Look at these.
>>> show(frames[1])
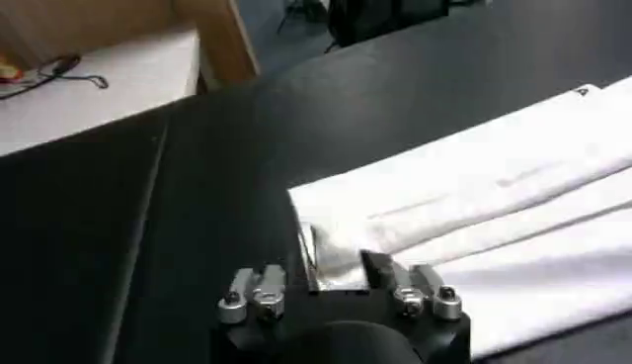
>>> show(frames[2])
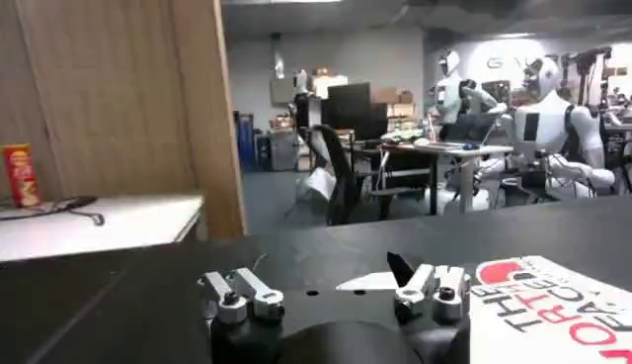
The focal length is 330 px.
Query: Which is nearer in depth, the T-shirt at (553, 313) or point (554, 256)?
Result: the T-shirt at (553, 313)
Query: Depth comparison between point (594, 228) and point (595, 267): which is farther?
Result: point (594, 228)
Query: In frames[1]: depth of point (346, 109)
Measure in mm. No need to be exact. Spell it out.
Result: four hundred sixty-five millimetres
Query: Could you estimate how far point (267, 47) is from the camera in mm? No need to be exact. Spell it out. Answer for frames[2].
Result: six thousand four hundred fifty-seven millimetres
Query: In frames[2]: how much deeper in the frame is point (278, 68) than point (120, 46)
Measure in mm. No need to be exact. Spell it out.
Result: five thousand two hundred sixty-five millimetres
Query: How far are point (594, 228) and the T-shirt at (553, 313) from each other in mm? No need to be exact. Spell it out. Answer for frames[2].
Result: three hundred twenty-seven millimetres
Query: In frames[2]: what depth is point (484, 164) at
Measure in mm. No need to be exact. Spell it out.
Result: two thousand one hundred seventy-five millimetres
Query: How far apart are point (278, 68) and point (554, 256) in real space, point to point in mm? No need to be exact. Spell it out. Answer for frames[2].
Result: six thousand five hundred seventy-six millimetres
